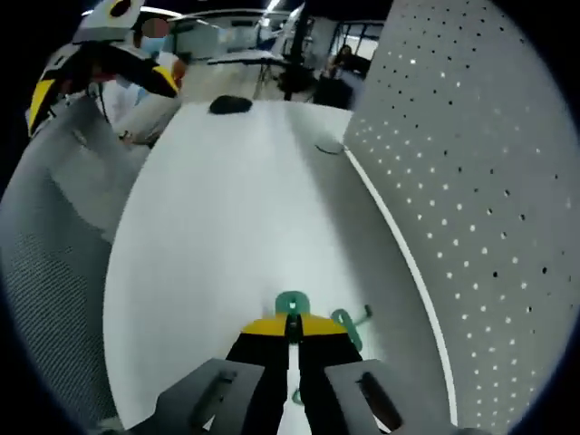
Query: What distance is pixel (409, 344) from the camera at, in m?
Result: 0.148 m
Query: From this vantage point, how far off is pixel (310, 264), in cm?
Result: 19.0 cm
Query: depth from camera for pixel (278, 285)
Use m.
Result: 0.171 m
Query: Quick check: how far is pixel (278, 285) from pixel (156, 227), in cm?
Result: 15.3 cm
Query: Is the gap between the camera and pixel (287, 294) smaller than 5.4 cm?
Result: No
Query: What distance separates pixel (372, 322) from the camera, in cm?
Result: 16.1 cm
